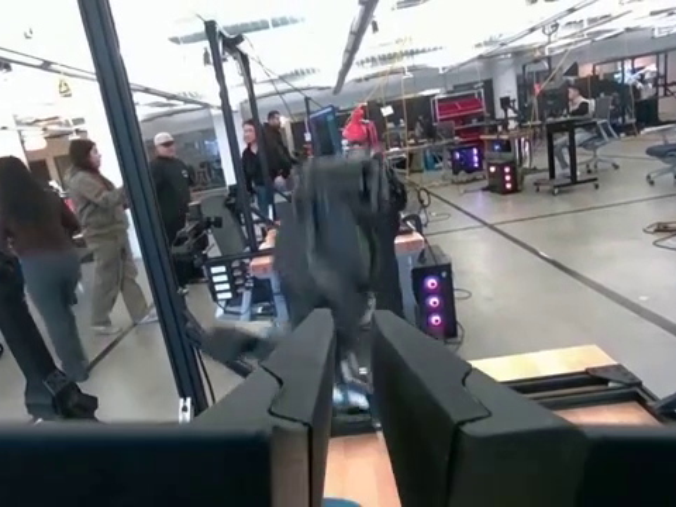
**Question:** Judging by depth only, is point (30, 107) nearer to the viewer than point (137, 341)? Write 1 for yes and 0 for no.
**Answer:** 0

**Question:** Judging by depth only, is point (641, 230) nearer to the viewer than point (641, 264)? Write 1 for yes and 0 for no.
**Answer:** 0

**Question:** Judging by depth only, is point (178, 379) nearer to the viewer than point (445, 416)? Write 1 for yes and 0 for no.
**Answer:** 0

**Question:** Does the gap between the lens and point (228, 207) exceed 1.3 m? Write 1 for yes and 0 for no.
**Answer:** 1

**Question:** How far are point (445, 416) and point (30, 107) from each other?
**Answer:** 5.56 m.

